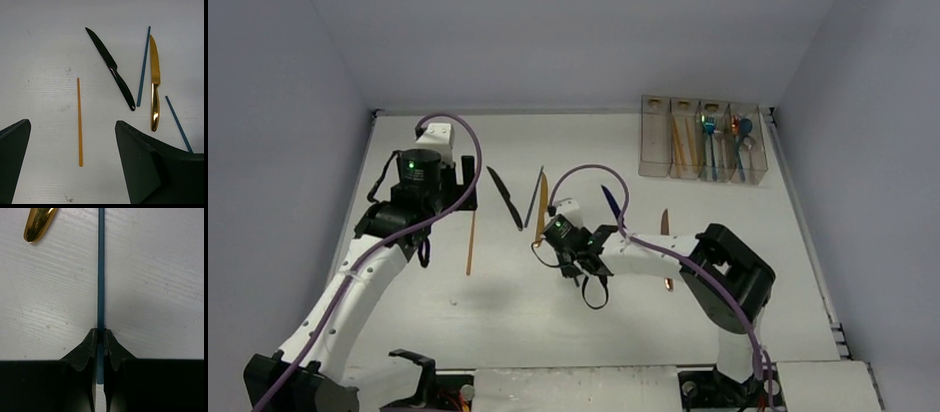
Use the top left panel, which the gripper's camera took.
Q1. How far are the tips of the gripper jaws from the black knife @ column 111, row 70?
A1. Around 24.7 centimetres, I'd say.

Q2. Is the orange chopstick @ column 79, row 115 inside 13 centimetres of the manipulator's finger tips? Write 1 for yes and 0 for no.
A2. 0

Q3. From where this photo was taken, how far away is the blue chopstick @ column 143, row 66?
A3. I'd estimate 36.5 centimetres.

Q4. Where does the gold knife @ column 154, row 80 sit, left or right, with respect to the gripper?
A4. Should be right.

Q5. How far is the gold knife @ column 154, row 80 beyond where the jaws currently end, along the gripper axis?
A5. 18.7 centimetres ahead.

